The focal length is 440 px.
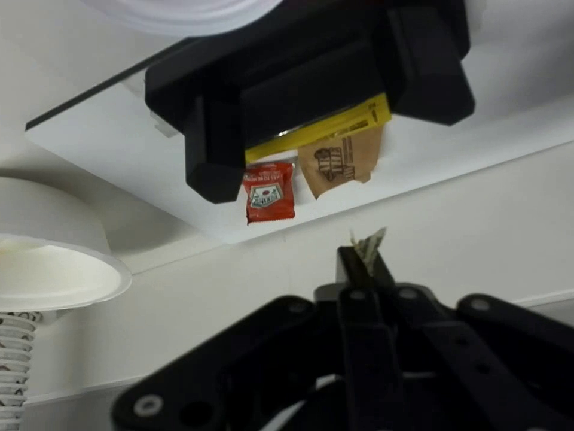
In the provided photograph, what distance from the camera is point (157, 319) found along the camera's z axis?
1.331ft

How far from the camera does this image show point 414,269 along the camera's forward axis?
31.6 centimetres

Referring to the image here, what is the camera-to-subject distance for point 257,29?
0.170 metres

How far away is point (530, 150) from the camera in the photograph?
11.76 inches

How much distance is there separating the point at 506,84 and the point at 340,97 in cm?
9.6

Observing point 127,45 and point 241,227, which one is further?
point 241,227

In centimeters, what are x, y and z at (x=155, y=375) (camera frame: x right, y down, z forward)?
(-2.8, 3.4, 9.4)

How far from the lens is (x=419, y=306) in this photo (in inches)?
4.77

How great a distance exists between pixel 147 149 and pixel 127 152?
12 millimetres

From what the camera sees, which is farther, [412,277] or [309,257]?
[309,257]

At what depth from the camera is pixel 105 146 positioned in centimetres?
24.1

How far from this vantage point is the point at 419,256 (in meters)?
0.317

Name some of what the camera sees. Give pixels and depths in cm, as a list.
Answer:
- red packet [269, 191]: 27.9 cm
- yellow sachet [371, 243]: 16.4 cm
- yellow packet [327, 131]: 23.4 cm
- black stand [308, 78]: 19.1 cm
- brown packet [344, 158]: 26.0 cm
- white board [542, 108]: 25.6 cm

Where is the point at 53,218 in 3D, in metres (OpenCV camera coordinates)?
(-0.130, 0.002, 0.243)

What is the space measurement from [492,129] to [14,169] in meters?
0.288

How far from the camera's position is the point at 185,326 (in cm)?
39.0

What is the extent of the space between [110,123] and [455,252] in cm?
23.5

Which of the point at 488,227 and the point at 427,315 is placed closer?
the point at 427,315
